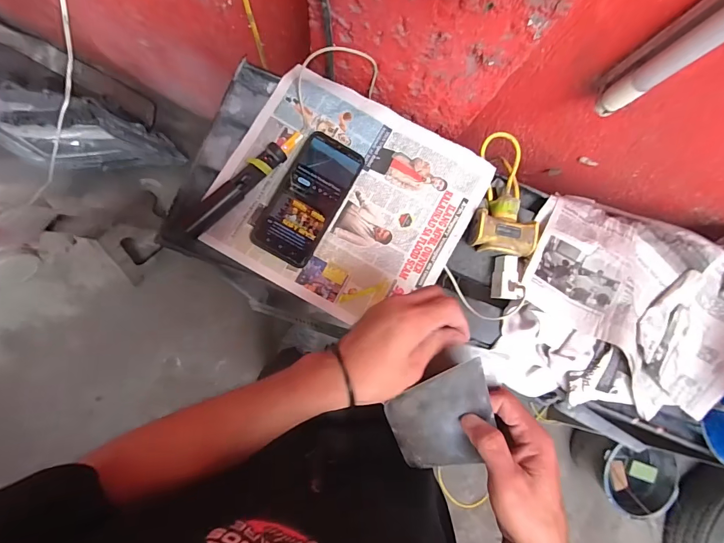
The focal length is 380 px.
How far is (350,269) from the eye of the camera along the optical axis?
516 millimetres

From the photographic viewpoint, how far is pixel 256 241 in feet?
1.639

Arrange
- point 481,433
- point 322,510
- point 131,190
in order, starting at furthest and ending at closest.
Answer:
point 131,190 → point 322,510 → point 481,433

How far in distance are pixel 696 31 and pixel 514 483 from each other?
427mm

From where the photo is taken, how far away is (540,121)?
1.951 feet

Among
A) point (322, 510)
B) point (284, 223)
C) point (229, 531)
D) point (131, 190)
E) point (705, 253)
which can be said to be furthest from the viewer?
point (131, 190)

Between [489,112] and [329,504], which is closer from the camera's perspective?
[329,504]

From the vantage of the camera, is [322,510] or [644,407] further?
[644,407]

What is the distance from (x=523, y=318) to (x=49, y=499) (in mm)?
524

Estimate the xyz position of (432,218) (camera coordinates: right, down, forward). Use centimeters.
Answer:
(9.9, -7.3, 53.0)

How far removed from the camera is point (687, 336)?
54.0cm

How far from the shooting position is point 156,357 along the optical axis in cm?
135.7

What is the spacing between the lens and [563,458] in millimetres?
1352

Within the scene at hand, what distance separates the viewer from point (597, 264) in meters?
0.517

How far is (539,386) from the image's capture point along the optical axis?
528mm

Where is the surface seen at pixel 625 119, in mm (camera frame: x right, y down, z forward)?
(355, -203, 509)

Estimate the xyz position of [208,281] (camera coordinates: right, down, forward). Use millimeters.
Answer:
(-523, 37, 1320)

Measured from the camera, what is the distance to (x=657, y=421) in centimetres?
56.6

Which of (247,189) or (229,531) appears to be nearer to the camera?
(229,531)

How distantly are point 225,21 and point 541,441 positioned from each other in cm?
84.1

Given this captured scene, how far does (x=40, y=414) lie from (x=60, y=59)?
1173 millimetres

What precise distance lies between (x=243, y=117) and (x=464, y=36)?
0.298 m

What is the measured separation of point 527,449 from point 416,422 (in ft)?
0.329
